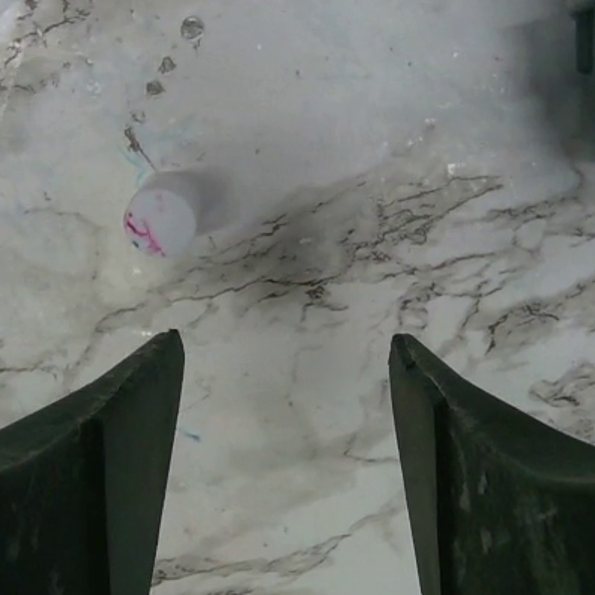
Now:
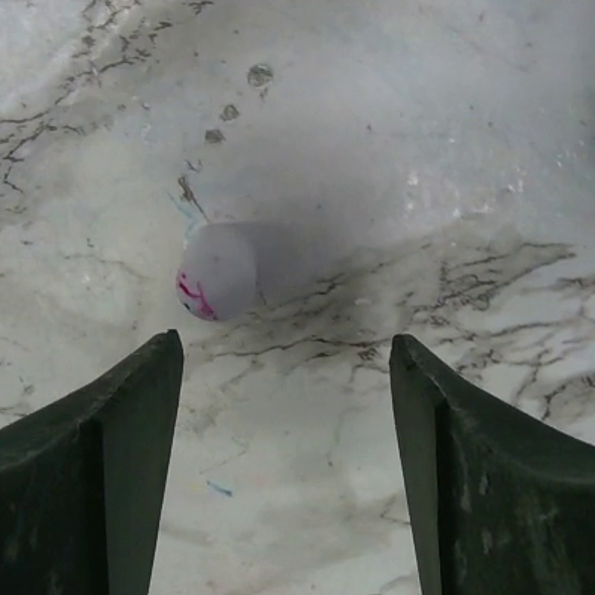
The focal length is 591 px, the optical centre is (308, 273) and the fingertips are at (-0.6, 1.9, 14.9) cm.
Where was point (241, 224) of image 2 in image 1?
[186, 172]
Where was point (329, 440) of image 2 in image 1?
[288, 381]
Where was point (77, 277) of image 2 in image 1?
[37, 230]
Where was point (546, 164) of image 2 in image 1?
[465, 99]
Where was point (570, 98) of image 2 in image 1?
[481, 35]
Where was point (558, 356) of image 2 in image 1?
[497, 287]
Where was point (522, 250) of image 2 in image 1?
[451, 183]
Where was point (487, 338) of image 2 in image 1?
[428, 272]
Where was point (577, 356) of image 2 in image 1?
[515, 286]
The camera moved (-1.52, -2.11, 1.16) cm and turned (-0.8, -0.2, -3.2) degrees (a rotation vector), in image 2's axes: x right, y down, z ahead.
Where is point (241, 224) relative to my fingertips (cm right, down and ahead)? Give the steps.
Match in image 1: (186, 172)
Lens distortion: small
Without the rotation = (186, 172) rotated by (0.8, 0.2, 3.2) degrees = (194, 157)
Shift in y = 157 − 224 = -67 px
Pixels from centre = 157 − 273 = -116 px
Depth = (focal length × move down − pixels from centre × move ahead) / shift = (591 × (-2.11) − (-116) × 1.16) / (-67) = (-1247.01 − (-134.56)) / (-67) = -1112.45 / (-67) = 16.6 cm
Right of the camera = (x − centre x) × depth / focal length = (241 − 308) × 16.6 / 591 = -1.9 cm
Down from the camera = (y − centre y) × depth / focal length = (224 − 273) × 16.6 / 591 = -1.4 cm
From the fingertips = (right, down, depth) − fingertips = (-1.9, -1.4, 16.6) − (-0.6, 1.9, 14.9) = (-1.3, -3.3, 1.7) cm
Is that point where the fingertips would close? no
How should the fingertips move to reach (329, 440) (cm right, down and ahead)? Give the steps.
Match in image 1: (288, 381)
Lens distortion: small
Without the rotation = (288, 381) rotated by (0.8, 0.2, 3.2) degrees = (284, 371)
Shift in y = 371 − 440 = -69 px
Pixels from centre = 371 − 273 = 98 px
Depth = (focal length × move down − pixels from centre × move ahead) / shift = (591 × (-2.11) − 98 × 1.16) / (-69) = (-1247.01 − 113.68) / (-69) = -1360.69 / (-69) = 19.7 cm
Right of the camera = (x − centre x) × depth / focal length = (329 − 308) × 19.7 / 591 = 0.7 cm
Down from the camera = (y − centre y) × depth / focal length = (440 − 273) × 19.7 / 591 = 5.6 cm
From the fingertips = (right, down, depth) − fingertips = (0.7, 5.6, 19.7) − (-0.6, 1.9, 14.9) = (1.3, 3.7, 4.8) cm
Is that point where the fingertips would close? no
